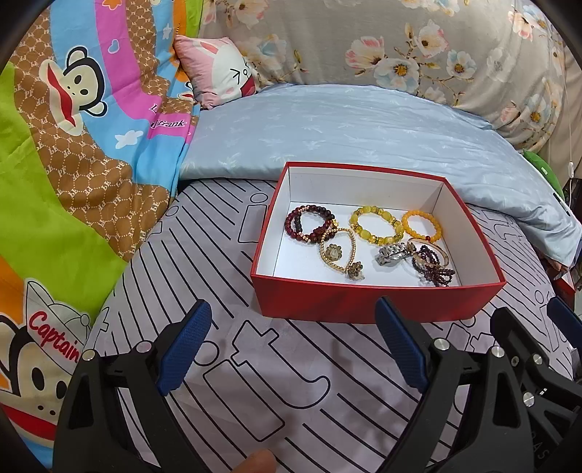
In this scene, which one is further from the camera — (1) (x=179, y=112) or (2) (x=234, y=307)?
(1) (x=179, y=112)

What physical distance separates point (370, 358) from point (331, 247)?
0.415ft

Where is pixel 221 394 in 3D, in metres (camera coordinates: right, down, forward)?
(-0.058, 0.131, 0.144)

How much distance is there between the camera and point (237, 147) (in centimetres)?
38.9

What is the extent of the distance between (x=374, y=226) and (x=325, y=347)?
171 mm

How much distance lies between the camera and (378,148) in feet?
1.266

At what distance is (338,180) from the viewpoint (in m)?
0.289

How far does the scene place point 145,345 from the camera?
0.061 metres

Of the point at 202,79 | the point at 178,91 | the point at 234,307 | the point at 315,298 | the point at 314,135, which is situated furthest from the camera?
the point at 202,79

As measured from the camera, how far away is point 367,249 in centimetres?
25.4

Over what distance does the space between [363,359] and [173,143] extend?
47.1cm

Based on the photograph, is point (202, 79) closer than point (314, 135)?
No

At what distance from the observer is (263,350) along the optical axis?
175 millimetres

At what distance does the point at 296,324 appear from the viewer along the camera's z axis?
0.193m

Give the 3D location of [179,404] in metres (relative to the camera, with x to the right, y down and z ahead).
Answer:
(-0.095, 0.143, 0.133)

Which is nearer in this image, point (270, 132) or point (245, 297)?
point (245, 297)

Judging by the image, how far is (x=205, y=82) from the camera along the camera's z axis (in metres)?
0.632

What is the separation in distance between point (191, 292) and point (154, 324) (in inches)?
2.17

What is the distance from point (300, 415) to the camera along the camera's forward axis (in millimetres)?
133

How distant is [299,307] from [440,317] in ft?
0.453

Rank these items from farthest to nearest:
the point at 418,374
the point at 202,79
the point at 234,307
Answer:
the point at 202,79
the point at 234,307
the point at 418,374

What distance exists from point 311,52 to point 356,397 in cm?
113.3

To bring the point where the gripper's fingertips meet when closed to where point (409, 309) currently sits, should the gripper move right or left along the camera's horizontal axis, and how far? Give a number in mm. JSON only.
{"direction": "right", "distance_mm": 99}

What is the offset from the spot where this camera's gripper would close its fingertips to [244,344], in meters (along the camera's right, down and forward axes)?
(-0.041, 0.061, 0.048)

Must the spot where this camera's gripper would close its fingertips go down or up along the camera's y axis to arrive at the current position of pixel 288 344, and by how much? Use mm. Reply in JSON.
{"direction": "down", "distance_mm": 59}

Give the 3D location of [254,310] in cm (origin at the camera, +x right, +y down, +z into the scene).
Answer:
(-3.5, 7.1, 20.4)

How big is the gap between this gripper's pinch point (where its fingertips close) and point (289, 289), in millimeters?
26
